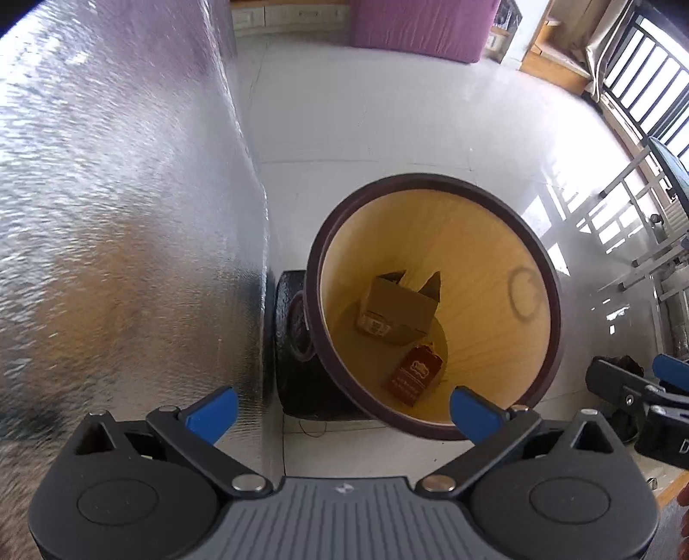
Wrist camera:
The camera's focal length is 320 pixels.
Q1. Determine the 3D coordinates of the small red packet in the camera frame, defined as x right, y down, z forward, and express them in cm.
A1. (10.1, 8.6, 43.9)

